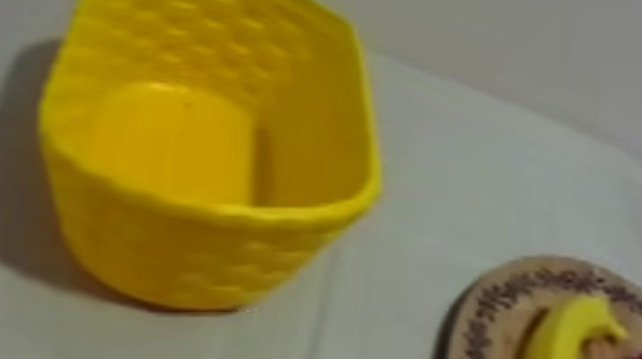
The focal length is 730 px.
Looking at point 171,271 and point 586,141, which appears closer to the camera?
point 171,271

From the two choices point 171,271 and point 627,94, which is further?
point 627,94

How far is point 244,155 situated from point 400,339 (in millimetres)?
178

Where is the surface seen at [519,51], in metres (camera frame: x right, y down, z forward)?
(0.203, -0.133, 0.723)

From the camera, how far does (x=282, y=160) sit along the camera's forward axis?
0.522m

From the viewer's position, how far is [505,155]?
696 mm

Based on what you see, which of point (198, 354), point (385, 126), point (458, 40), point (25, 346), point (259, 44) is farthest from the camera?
point (458, 40)

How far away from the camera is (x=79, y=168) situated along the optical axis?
33.5cm

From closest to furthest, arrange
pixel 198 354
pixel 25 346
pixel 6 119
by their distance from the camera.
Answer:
pixel 25 346, pixel 198 354, pixel 6 119

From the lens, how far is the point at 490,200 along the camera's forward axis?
2.096 ft

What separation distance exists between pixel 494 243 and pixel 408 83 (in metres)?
0.195

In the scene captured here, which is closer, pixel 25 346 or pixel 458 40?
pixel 25 346

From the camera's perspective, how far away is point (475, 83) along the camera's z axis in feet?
2.463

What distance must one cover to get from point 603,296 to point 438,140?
0.678 feet

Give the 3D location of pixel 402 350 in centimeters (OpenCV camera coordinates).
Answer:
(5.6, 11.6, 48.5)

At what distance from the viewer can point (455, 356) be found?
0.480 m

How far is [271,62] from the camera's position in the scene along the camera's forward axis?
1.787 ft

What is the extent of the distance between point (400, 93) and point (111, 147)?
1.002 feet

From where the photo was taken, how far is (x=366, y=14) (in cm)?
69.9

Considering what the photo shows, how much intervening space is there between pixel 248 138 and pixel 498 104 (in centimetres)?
31.6

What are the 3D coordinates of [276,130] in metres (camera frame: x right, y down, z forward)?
(-0.033, -0.037, 0.545)

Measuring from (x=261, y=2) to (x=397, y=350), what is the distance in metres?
0.266

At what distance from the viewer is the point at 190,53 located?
0.544 m
